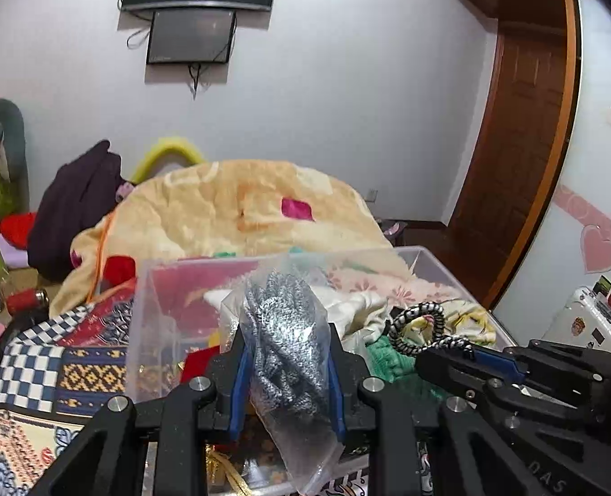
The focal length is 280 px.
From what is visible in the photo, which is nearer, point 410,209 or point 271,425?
point 271,425

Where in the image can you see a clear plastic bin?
(143, 331)

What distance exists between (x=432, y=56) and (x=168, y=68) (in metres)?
1.615

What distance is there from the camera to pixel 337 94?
4.581ft

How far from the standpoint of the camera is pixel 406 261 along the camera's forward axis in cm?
26.3

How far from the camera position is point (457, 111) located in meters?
1.705

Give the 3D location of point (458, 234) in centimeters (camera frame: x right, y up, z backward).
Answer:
(130.2, 12.8, -209.8)

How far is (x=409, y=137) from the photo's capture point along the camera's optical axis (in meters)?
1.709

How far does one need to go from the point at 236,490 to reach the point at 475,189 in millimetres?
2363

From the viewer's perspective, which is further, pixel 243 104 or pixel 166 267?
pixel 243 104

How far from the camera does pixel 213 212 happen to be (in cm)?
63.7

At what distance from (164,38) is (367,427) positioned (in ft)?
4.746

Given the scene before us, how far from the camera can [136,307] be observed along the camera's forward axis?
0.454ft

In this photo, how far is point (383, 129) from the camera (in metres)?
1.619

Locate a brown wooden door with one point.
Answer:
[518, 151]

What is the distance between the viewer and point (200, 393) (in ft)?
0.226

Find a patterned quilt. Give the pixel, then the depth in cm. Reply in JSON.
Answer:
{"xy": [62, 371], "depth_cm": 14.7}

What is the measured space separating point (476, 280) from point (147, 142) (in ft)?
7.594

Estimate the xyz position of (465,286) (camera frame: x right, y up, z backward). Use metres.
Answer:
(1.114, -0.249, -1.681)

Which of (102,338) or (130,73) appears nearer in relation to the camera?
(102,338)
